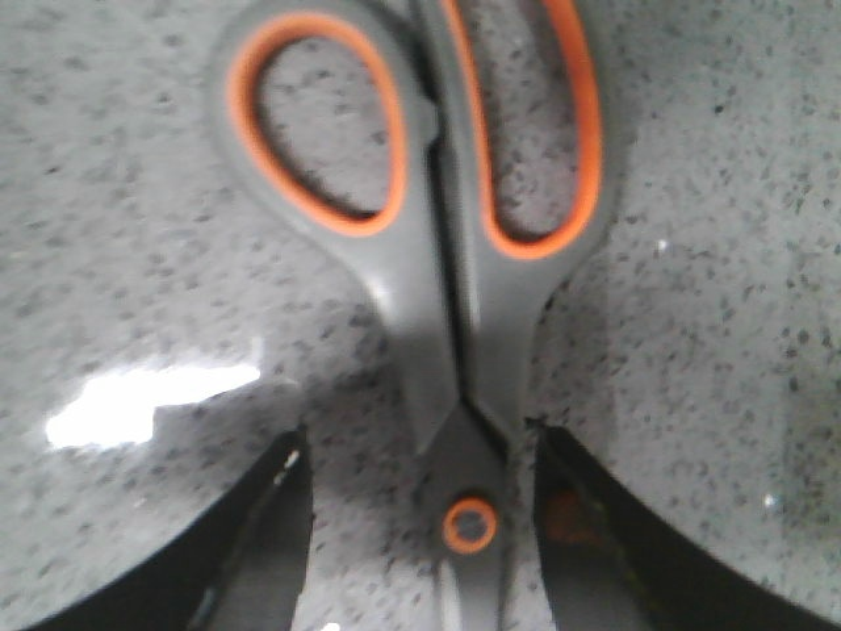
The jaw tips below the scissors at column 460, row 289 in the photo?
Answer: Yes.
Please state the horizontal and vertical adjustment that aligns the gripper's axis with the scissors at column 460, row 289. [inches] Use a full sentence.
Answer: The move is 0.3 inches to the right and 1.1 inches up.
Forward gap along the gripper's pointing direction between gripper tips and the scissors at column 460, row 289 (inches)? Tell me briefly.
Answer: Looks like 0.9 inches.
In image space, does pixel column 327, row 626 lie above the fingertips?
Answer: No.
